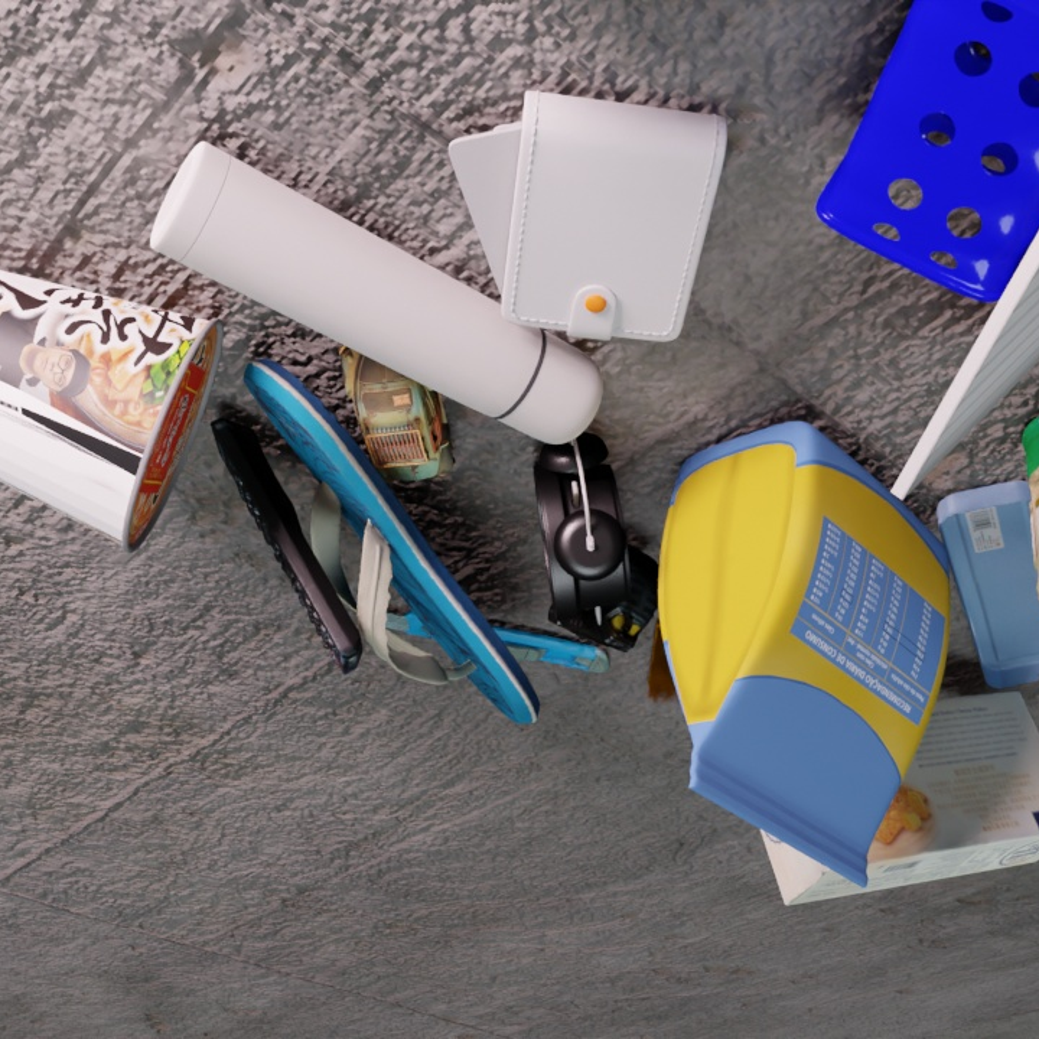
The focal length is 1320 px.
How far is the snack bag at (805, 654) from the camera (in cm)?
71.8
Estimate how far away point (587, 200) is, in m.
0.577
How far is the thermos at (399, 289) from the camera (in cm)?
63.0
